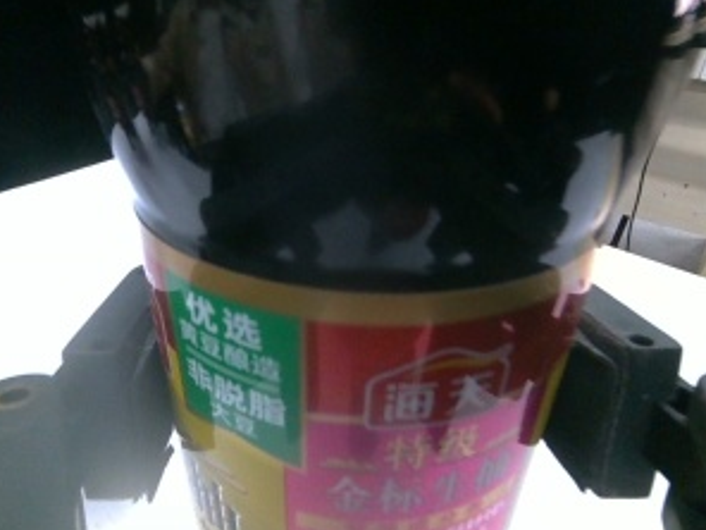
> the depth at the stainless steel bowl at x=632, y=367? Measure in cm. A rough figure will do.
stainless steel bowl not visible
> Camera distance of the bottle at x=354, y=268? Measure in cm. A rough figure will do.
5cm
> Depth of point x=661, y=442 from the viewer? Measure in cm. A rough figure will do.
7cm
